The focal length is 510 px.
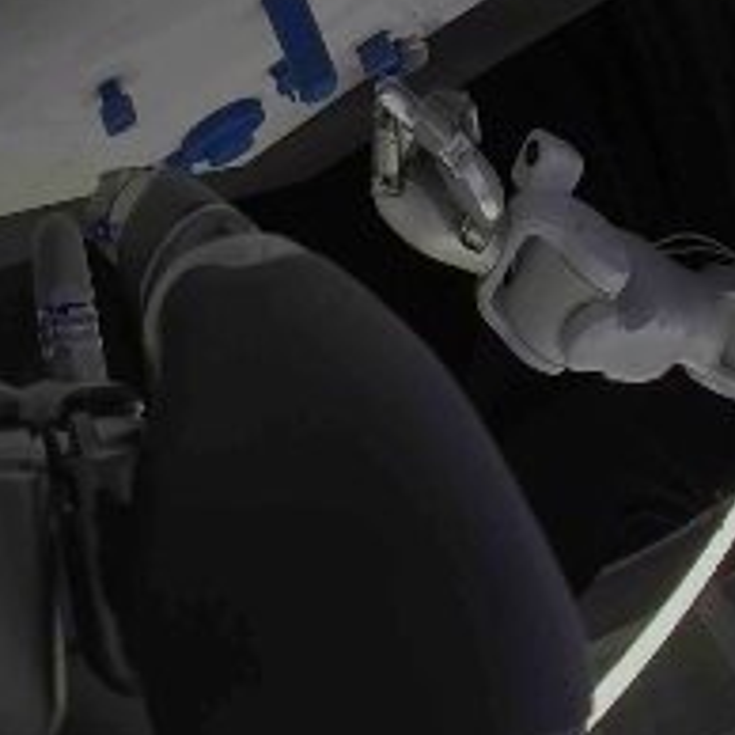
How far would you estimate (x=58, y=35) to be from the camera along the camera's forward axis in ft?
0.345

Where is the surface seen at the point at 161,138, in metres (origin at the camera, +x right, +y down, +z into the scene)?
(-0.114, -0.107, 0.263)

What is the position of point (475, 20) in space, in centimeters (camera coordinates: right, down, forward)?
(10.7, -23.3, 41.0)

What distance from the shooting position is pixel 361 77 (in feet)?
1.247

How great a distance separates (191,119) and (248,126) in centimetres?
4.4

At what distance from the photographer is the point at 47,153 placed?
0.591 ft

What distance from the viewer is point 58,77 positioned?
0.126 metres

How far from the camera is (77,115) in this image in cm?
16.5

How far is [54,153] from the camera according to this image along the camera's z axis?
0.188 m

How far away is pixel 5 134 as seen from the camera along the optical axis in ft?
0.453

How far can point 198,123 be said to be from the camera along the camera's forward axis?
0.923ft

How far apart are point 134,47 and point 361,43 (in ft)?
0.617

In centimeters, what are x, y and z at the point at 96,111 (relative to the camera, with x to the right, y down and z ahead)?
(-10.3, -8.3, 17.0)

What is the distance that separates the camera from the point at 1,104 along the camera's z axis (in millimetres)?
116
